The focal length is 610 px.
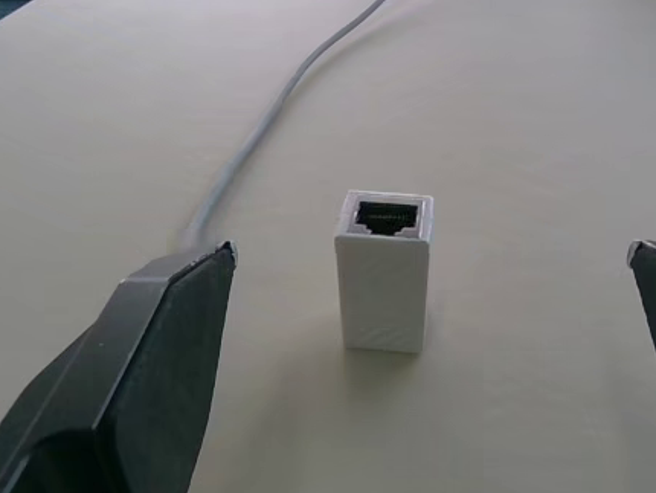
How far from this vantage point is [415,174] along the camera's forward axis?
0.188 m

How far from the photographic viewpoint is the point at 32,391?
0.217 feet

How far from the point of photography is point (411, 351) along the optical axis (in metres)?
0.135

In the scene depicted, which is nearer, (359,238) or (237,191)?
(359,238)

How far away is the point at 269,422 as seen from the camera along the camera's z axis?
0.124 m

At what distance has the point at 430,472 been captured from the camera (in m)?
0.113

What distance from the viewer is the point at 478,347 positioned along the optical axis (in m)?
0.135

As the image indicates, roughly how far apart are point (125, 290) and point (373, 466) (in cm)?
6.2

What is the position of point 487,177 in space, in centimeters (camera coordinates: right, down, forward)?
(5.0, -2.1, 18.4)

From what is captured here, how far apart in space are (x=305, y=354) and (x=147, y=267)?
5.8 cm

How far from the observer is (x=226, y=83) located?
0.796 ft

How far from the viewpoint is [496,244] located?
15.9cm

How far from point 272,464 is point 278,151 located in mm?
114

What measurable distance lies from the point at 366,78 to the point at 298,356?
142 millimetres

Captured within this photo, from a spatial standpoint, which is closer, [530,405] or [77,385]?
[77,385]

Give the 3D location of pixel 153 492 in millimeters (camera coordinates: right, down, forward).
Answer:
(-20, 28, 70)

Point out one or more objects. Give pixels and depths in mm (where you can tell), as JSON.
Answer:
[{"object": "small white boxy coupler", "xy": [386, 267], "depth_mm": 125}, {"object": "grey cord", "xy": [310, 63]}]

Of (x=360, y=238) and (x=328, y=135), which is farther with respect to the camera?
(x=328, y=135)
